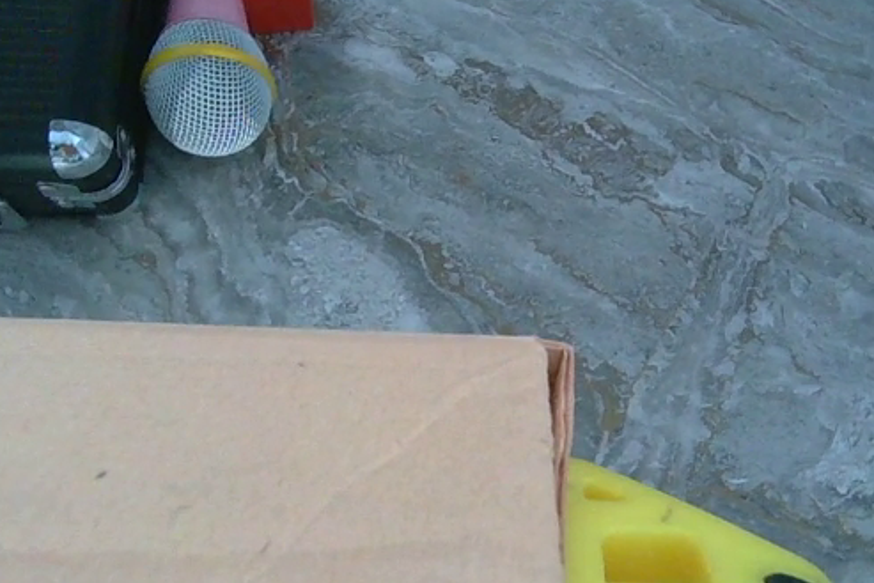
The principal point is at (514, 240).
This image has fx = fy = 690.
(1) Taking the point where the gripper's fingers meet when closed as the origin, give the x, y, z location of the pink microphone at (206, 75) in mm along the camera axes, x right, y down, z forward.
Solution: [-121, -100, 175]
